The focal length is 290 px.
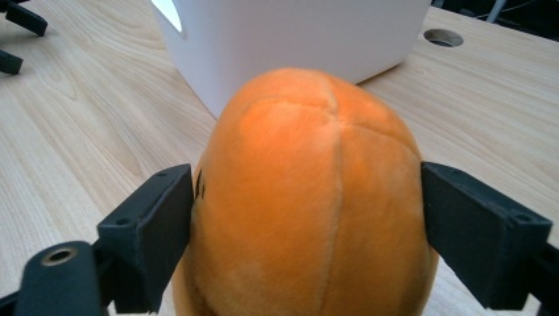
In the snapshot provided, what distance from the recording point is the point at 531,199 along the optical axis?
21.7cm

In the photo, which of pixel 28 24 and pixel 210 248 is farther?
pixel 28 24

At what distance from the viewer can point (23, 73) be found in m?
0.331

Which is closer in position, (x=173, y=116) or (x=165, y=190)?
(x=165, y=190)

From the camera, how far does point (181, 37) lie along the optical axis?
0.233 metres

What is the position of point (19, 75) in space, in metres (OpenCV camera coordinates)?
(-0.299, -0.096, 0.328)

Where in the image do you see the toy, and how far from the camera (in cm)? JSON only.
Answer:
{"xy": [310, 163], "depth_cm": 7.3}

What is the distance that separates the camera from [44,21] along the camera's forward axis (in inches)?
14.93

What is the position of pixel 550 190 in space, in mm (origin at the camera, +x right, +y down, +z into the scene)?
(213, 25, 222)

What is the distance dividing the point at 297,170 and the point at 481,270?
0.050 meters

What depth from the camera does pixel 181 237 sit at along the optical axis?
84mm

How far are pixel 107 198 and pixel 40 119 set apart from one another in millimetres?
138

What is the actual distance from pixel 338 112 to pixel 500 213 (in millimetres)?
44

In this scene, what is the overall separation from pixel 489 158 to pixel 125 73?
381 millimetres

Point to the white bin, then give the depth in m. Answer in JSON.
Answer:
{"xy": [297, 33], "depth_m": 0.210}

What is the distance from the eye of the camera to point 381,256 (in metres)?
0.078

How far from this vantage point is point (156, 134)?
0.867 ft

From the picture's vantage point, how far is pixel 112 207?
21.6 cm

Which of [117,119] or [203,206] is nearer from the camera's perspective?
[203,206]
